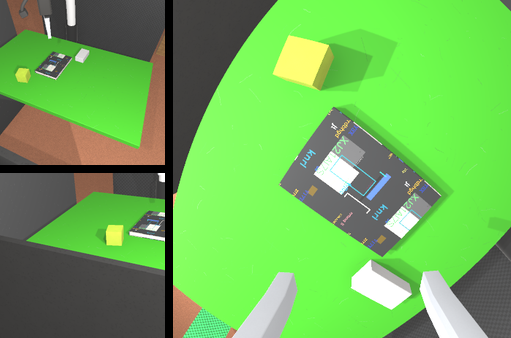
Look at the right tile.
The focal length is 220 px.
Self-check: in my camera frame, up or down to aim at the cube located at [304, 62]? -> Up.
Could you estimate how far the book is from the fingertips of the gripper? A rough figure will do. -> Approximately 8 inches.
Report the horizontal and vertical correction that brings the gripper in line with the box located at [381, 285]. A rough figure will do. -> Right: 2 inches and down: 7 inches.
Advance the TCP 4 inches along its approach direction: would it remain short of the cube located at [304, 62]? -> Yes.
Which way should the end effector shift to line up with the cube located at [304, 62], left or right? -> Left.
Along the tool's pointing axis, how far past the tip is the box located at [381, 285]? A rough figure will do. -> Approximately 7 inches.
